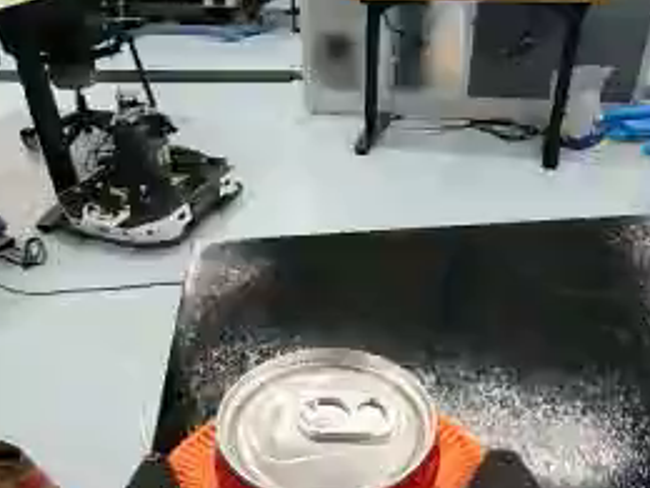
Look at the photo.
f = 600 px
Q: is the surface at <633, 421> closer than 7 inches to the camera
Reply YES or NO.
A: NO
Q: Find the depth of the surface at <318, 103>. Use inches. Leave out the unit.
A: 136.3
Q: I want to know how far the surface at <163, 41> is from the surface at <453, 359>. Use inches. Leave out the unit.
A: 205.3
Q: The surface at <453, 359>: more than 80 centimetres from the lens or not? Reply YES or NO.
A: NO
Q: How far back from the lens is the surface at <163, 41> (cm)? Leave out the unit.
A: 514.2
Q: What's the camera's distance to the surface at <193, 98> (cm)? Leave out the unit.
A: 384.9
